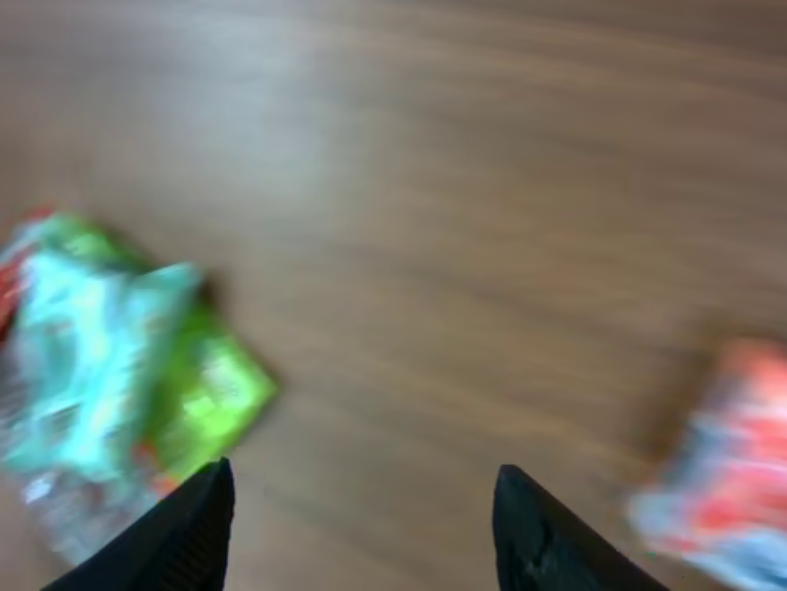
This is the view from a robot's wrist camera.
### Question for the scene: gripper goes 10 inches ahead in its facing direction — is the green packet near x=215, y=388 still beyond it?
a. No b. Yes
a

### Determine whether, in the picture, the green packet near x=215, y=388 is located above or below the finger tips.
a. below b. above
b

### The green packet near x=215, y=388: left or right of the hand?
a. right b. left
b

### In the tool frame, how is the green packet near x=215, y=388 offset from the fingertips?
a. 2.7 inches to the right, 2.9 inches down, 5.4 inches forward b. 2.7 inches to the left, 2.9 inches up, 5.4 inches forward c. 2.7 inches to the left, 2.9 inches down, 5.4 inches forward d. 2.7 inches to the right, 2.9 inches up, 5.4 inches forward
c

